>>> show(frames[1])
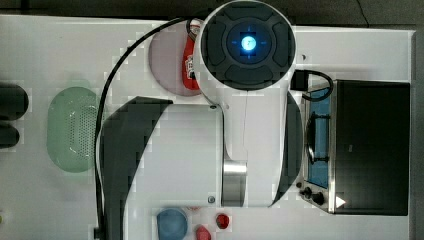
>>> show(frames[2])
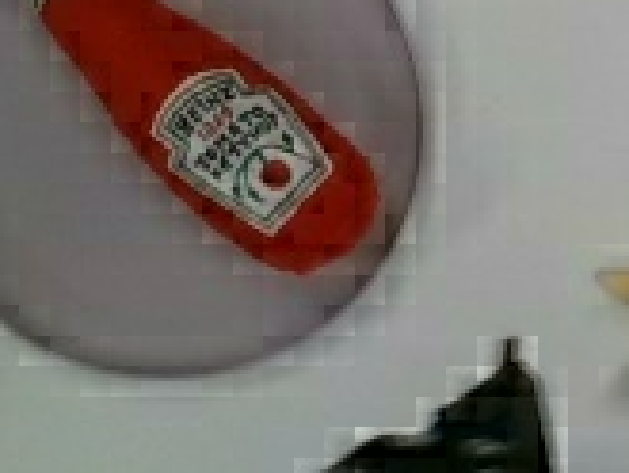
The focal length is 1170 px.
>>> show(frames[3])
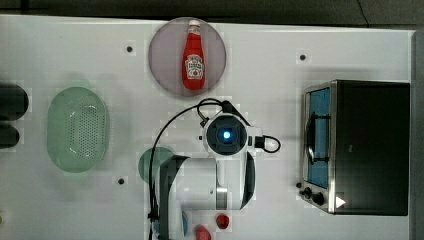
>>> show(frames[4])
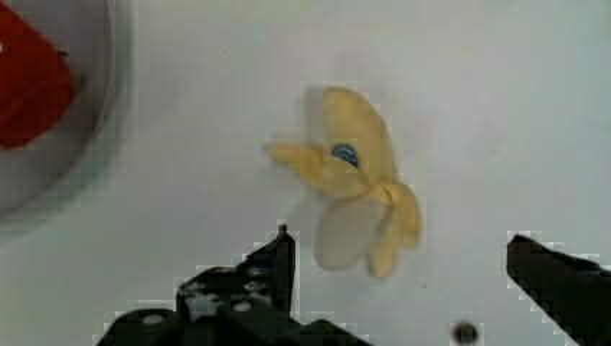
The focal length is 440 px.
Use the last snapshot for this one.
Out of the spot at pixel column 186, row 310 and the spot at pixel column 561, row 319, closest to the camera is the spot at pixel column 186, row 310.
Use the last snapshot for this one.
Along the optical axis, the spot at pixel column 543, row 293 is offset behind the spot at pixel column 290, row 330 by 5.4 centimeters.
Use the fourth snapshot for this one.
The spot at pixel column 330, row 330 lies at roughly 8.6 centimeters from the camera.
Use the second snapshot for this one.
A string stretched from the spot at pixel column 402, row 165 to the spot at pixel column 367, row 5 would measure 7.8 centimeters.
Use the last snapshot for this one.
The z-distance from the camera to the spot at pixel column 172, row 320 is 9.6 centimeters.
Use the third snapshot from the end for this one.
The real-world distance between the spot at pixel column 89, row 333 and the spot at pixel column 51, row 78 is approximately 12.0 centimeters.
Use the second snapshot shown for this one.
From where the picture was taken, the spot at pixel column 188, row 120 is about 50.5 centimeters away.
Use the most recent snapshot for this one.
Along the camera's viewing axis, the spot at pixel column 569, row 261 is 13.6 centimeters out.
